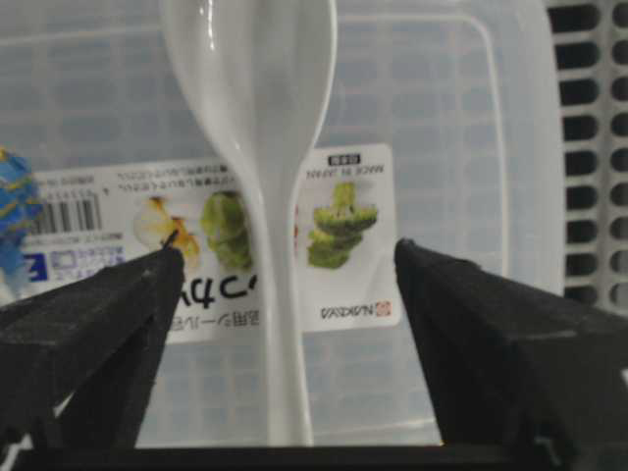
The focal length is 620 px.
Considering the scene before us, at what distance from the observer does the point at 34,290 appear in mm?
179

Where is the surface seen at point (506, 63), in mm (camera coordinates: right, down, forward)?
(56, -46, 172)

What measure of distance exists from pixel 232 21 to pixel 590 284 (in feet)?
0.63

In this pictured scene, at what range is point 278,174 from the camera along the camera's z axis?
168 mm

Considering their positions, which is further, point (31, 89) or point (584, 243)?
point (584, 243)

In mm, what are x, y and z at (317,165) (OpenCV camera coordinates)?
(4, -18, 175)

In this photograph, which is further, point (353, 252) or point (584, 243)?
point (584, 243)

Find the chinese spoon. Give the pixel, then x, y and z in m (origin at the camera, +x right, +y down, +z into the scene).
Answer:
(257, 118), at (-0.012, -0.030, 0.165)

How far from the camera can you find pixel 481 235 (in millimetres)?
181

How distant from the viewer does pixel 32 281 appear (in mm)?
179

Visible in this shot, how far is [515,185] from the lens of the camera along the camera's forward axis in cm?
17.8

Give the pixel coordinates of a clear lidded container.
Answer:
(442, 98)

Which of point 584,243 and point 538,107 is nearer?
point 538,107

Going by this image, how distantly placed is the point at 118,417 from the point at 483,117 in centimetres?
12.2

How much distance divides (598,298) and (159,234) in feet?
0.63

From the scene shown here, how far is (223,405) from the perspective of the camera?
0.19 m

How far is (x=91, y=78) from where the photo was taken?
0.17 metres

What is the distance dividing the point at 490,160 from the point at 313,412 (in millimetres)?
91

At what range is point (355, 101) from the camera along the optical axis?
0.566 ft
